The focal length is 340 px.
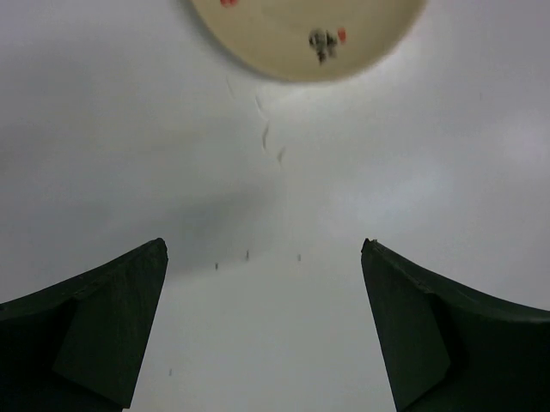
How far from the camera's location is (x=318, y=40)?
0.207m

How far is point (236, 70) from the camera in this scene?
20.7 centimetres

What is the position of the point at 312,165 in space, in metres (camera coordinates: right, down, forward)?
(0.024, -0.029, 0.238)

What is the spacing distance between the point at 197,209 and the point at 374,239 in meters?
0.140

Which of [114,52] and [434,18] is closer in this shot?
[114,52]

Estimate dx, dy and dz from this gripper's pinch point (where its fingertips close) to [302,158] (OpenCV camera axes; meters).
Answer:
(0.024, -0.052, 0.086)

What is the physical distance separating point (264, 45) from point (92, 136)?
118 mm

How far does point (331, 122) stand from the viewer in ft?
0.756

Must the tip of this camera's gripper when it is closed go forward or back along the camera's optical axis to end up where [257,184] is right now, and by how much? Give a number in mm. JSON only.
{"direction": "forward", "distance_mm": 86}

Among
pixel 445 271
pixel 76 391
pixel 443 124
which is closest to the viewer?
pixel 76 391

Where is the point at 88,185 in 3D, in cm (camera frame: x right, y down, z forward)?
(-12.0, -1.3, 21.3)

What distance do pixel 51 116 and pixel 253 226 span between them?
0.465 feet

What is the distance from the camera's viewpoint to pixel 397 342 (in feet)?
0.352

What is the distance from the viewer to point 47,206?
8.35 inches

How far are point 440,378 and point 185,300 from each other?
8.23 inches

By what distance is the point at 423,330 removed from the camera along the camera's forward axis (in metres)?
0.088

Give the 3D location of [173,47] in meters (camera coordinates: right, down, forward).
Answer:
(-0.062, -0.093, 0.196)

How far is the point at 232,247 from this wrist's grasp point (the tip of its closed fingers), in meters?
0.103

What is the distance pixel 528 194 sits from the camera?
28.6 cm

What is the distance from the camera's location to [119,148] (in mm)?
209

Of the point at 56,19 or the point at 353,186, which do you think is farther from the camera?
the point at 353,186

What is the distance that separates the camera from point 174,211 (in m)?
0.230

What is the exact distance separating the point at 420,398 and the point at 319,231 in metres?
0.170

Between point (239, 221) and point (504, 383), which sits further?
point (239, 221)

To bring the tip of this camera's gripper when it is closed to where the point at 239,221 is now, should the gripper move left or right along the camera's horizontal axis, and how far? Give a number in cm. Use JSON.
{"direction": "left", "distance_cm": 2.1}

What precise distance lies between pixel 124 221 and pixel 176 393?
0.161 m

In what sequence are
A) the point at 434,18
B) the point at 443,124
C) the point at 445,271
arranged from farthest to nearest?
the point at 445,271
the point at 443,124
the point at 434,18
